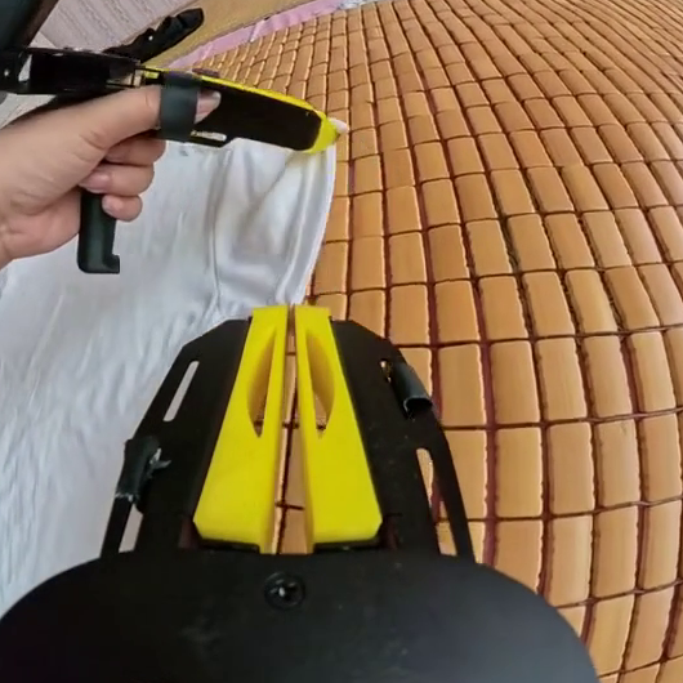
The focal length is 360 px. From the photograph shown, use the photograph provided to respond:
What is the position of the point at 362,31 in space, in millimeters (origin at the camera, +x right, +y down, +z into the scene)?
(40, -374, 345)

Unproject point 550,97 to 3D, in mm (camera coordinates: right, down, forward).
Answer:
(169, -179, 216)

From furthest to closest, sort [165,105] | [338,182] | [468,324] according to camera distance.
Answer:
[338,182] → [468,324] → [165,105]

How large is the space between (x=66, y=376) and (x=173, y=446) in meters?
0.254

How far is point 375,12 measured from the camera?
0.364 m

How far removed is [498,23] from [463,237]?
0.305 meters

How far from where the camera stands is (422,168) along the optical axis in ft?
0.729

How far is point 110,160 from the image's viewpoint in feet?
0.440

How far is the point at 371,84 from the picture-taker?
0.285 meters

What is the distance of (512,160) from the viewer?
20.3 cm

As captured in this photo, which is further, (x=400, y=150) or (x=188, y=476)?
(x=400, y=150)

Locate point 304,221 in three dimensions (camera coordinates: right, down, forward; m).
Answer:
(-0.023, -0.079, 0.230)

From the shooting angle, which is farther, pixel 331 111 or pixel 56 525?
pixel 331 111

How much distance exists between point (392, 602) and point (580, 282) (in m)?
0.174

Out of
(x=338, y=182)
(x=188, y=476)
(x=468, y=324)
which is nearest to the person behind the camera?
(x=188, y=476)

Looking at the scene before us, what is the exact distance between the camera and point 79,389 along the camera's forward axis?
229 millimetres

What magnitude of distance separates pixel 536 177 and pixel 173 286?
0.257 metres

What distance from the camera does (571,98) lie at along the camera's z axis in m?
0.210

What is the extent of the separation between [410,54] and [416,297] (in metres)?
0.278

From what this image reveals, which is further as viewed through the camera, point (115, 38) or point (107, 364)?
point (115, 38)

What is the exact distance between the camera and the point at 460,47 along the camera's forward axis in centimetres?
27.3

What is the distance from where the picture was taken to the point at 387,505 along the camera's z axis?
0.066 metres

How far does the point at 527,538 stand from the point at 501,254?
0.444ft
